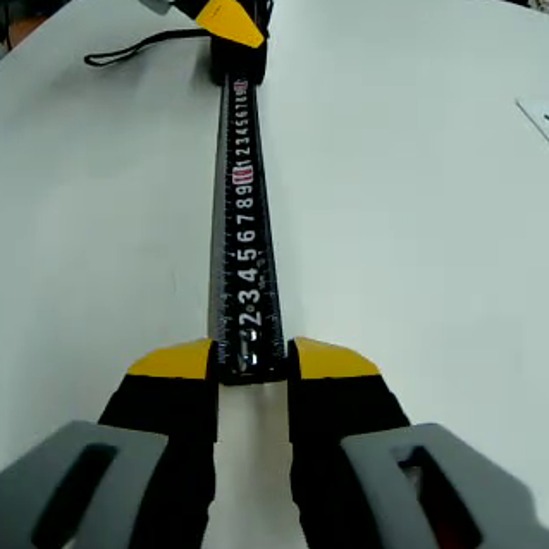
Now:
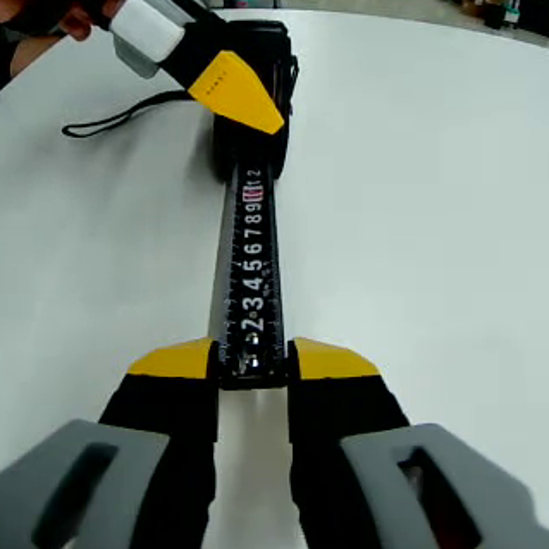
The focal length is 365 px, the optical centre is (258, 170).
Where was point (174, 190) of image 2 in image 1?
[180, 93]
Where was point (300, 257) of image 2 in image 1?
[280, 127]
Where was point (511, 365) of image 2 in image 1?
[459, 200]
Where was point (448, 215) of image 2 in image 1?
[397, 104]
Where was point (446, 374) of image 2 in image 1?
[402, 200]
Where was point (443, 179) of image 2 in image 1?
[393, 83]
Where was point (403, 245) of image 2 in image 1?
[360, 120]
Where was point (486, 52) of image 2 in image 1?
[443, 3]
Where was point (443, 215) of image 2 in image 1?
[393, 104]
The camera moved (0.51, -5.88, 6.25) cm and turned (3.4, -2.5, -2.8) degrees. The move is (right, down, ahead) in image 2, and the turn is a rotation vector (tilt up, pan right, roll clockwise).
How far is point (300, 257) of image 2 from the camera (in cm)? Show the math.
Match in image 1: (280, 127)
Lens distortion: small
Without the rotation = (280, 127) rotated by (-3.4, 2.5, 2.8) degrees = (297, 150)
Disparity in y = 150 - 257 = -107 px
Pixels from centre = 150 - 170 = -20 px
Depth = (focal length * move down - pixels from centre * move ahead) / disparity = (365 * (-5.88) - (-20) * 6.25) / (-107) = (-2146.2 - (-125)) / (-107) = -2021.2 / (-107) = 18.9 cm
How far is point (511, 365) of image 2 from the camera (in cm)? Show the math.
Match in image 1: (459, 200)
Lens distortion: too large to triangulate
Estimated depth: about 12.6 cm
